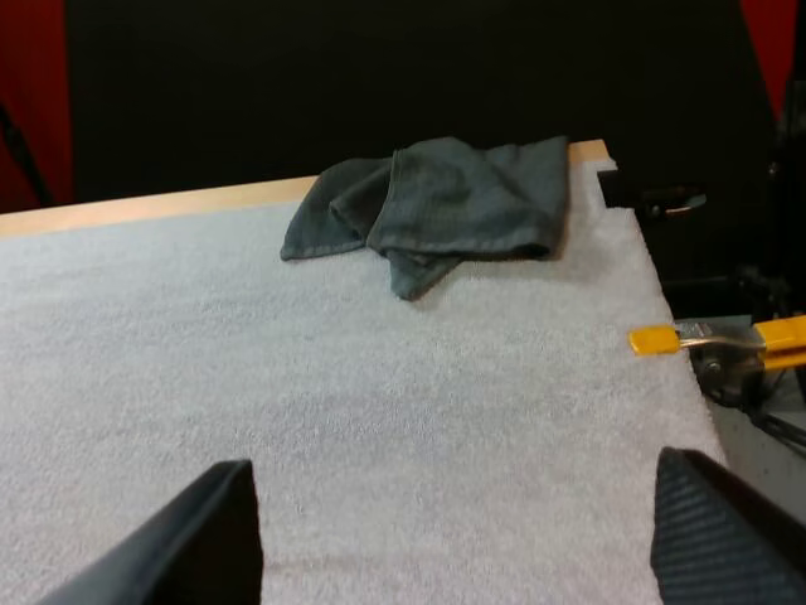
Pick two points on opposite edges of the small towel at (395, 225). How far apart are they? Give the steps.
True size: about 28.3 cm
Edges: (281, 254), (567, 182)
Apparent size = sqrt((567 - 281)^2 + (254 - 182)^2) = 295 px
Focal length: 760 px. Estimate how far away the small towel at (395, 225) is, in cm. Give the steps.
Distance = focal length * true size / apparent size = 760 * 28.3 / 295 = 72.9 cm
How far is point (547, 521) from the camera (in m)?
0.48
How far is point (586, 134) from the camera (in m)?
1.23
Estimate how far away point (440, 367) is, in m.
0.62
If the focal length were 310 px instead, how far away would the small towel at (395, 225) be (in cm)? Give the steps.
Distance = focal length * true size / apparent size = 310 * 28.3 / 295 = 29.7 cm
